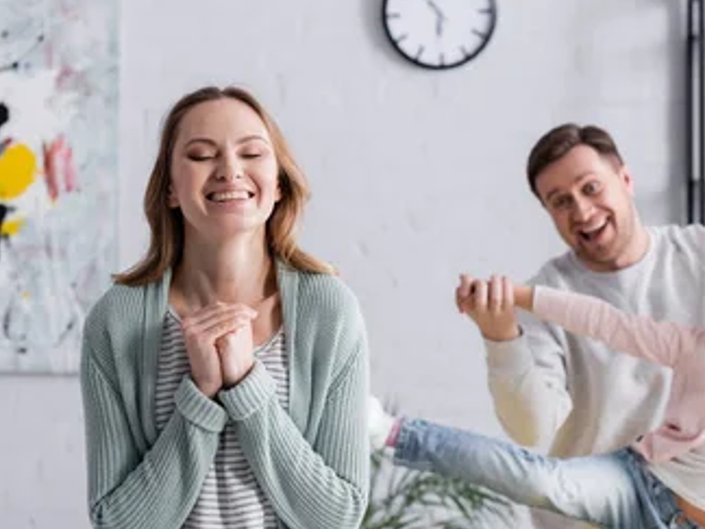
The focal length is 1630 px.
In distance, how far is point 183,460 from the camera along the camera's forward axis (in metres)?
1.66

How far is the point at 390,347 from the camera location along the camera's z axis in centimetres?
404

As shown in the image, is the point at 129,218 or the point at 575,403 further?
the point at 129,218

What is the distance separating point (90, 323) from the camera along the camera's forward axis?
68.8 inches

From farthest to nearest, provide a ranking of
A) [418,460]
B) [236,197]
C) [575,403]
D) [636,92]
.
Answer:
[636,92], [575,403], [418,460], [236,197]

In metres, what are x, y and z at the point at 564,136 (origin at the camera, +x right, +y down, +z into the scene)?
(0.32, -0.19, 2.41)

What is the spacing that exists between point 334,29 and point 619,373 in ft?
5.81

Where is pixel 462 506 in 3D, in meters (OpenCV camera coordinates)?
(0.25, 0.55, 3.70)

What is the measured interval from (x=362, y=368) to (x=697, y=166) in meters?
2.35

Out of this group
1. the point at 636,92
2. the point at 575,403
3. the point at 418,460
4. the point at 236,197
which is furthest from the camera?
the point at 636,92

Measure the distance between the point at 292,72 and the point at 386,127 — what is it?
267 mm

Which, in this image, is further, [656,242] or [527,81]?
[527,81]

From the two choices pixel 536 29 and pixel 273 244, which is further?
pixel 536 29

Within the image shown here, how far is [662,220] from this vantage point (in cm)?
397

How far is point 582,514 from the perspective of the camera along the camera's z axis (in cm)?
217

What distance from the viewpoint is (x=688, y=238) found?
2527 mm

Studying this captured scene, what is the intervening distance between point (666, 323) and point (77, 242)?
2.16 meters

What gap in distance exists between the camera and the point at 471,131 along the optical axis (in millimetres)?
4016

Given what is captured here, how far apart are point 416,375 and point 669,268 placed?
162 cm

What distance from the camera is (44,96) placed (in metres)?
4.08

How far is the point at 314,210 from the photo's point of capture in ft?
13.2

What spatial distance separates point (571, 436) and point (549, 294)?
38 centimetres

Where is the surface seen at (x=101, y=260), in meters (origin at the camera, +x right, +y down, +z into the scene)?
(-0.62, -0.01, 4.09)
